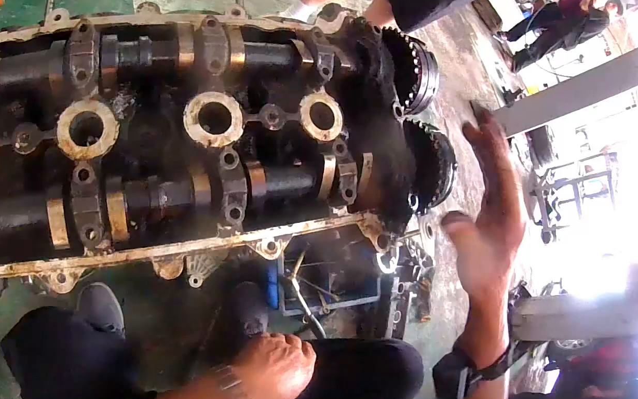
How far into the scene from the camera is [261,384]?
0.821 feet

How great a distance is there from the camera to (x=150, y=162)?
19.5 centimetres

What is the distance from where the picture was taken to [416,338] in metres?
1.073

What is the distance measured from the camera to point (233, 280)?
692 millimetres

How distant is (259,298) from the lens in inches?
28.89

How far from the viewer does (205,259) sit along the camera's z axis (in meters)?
0.657
